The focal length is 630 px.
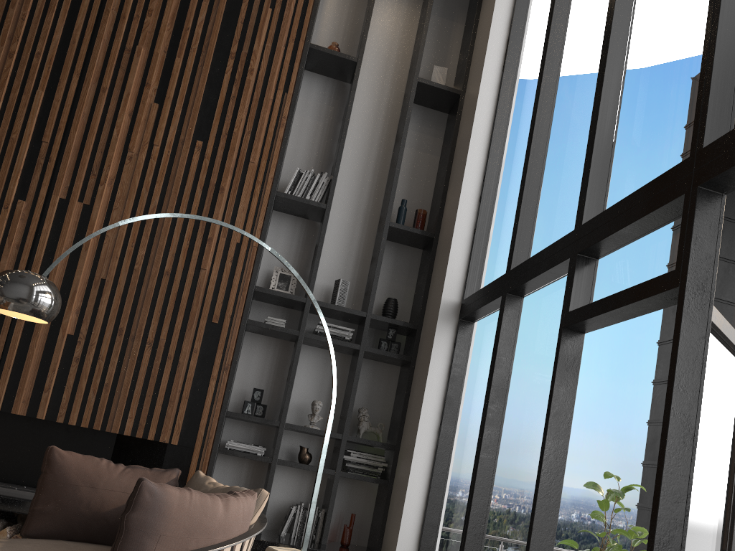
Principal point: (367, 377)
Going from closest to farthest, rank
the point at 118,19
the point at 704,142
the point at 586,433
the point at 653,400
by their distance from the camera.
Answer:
the point at 704,142 → the point at 118,19 → the point at 653,400 → the point at 586,433

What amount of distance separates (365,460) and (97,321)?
2.30 metres

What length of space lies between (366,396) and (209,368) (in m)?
1.40

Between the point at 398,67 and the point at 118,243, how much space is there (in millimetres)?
3083

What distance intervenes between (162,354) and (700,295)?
3.63 m

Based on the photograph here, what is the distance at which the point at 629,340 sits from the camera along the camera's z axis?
23.0m

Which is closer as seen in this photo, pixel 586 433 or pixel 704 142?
pixel 704 142

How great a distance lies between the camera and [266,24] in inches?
201

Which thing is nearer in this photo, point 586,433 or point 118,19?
point 118,19

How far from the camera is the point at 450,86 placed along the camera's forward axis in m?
5.93

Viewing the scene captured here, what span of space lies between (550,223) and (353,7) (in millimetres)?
3396

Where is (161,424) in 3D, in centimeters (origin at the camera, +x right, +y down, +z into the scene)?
(-151, 34, 463)

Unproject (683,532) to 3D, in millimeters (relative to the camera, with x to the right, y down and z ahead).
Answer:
(1102, 540, 2190)

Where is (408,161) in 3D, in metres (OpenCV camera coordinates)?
(0.38, -1.98, 5.77)

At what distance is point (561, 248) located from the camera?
3.38 metres

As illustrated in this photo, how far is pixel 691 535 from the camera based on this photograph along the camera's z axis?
2150 millimetres

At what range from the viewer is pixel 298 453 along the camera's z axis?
5.29 meters

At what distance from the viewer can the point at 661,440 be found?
7.37 ft

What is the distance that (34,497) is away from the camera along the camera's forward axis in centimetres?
343

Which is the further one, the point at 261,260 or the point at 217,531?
the point at 261,260

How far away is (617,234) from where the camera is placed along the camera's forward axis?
9.49 ft

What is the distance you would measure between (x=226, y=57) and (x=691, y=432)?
4.53m

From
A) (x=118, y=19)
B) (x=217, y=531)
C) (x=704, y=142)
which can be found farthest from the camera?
(x=118, y=19)
